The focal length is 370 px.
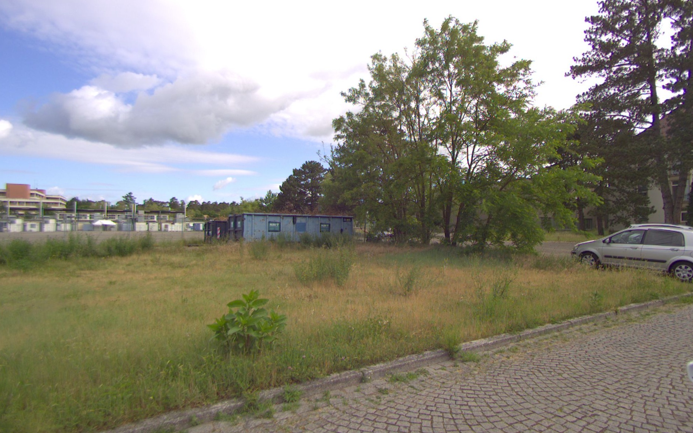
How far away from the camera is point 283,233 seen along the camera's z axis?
1888cm

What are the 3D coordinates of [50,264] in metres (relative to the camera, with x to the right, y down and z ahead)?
(-9.32, 1.44, 11.60)

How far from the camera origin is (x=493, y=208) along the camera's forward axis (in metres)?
13.8

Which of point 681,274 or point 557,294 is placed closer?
point 557,294

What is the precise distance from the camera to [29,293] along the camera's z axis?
24.3ft

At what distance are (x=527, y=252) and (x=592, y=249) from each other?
196cm

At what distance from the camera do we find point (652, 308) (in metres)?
6.91

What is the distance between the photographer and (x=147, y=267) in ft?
36.1

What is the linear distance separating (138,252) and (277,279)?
7.66 m

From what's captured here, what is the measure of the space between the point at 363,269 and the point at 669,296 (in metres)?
7.27

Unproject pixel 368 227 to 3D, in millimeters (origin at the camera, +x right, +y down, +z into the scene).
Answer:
(1113, 538, 18534)

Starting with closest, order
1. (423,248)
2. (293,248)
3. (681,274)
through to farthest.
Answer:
1. (681,274)
2. (423,248)
3. (293,248)

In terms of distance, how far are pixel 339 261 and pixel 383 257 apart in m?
3.42

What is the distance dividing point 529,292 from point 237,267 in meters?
8.05

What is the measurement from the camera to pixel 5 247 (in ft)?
38.7

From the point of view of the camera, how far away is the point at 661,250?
10.6 m

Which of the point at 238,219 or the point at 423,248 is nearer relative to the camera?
the point at 423,248

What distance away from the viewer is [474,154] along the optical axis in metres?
16.1

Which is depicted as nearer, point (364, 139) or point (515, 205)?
point (515, 205)

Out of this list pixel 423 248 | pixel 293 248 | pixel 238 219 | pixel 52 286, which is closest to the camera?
pixel 52 286

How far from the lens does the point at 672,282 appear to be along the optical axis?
8.90m

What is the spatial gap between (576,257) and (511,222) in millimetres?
2260

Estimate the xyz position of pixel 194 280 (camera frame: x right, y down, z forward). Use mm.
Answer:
(-3816, 1559, 9214)
